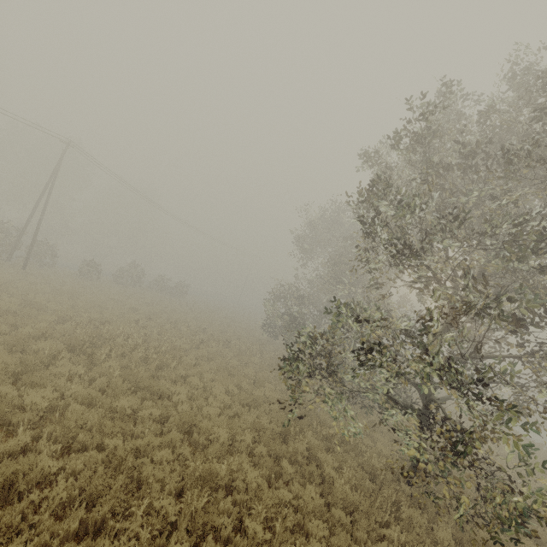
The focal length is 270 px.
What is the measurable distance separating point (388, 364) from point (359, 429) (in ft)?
9.86

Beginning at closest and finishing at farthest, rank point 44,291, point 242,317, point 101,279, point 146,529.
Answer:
point 146,529
point 44,291
point 101,279
point 242,317

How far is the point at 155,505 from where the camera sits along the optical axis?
5238mm

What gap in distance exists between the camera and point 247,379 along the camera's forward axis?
46.0 ft

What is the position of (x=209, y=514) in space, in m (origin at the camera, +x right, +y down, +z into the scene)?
(-1.26, 4.75, 5.40)

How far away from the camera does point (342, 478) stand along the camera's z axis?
758 cm

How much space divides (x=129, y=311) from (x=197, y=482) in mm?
17029

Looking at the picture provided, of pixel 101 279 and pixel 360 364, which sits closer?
pixel 360 364

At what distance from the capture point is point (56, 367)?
29.4 feet

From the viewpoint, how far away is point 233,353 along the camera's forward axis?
19.0 metres

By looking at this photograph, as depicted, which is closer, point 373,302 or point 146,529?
point 146,529

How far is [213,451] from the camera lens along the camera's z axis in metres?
7.14

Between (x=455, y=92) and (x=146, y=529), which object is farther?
(x=455, y=92)

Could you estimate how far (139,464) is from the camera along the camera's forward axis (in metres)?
6.30

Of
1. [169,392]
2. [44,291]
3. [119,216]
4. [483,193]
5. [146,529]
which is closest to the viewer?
[146,529]

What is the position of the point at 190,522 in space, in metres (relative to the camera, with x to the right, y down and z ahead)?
(-1.65, 4.94, 5.43)

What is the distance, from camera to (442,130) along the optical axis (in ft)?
33.3

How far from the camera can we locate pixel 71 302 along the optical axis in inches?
679

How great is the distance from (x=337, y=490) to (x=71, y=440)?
262 inches

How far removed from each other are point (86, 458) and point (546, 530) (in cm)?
1441
